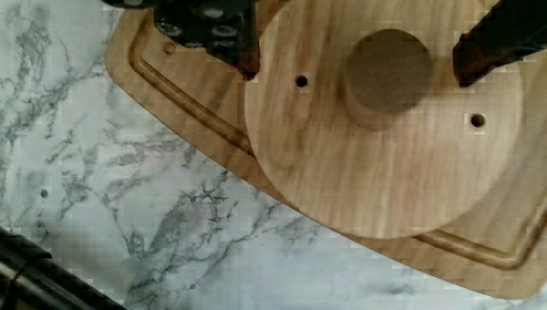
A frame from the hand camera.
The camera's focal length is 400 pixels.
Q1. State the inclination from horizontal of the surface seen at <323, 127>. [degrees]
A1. 3°

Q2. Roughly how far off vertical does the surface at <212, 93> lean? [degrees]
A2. 88°

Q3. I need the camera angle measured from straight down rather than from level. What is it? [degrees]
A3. 11°

